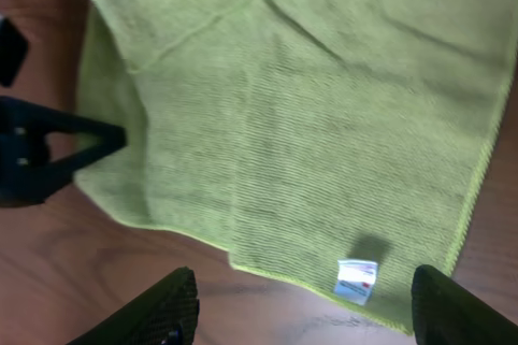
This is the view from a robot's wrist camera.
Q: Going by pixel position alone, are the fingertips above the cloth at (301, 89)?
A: No.
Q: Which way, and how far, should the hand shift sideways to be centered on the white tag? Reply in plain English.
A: The side offset from the fingertips to the white tag works out to 3.4 cm to the right.
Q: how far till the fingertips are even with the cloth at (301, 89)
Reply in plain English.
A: The approach-axis offset between the TCP and the cloth is 14.1 cm.
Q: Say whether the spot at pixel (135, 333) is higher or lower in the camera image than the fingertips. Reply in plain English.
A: In the camera image, the spot at pixel (135, 333) appears lower than the fingertips.
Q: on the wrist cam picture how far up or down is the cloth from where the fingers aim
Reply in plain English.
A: For the arm to point straight at the cloth, its up/down shift in the gripper's own frame is 2.4 cm up.
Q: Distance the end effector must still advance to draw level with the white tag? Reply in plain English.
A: The gripper's remaining advance to be level with the white tag is 8.9 cm.
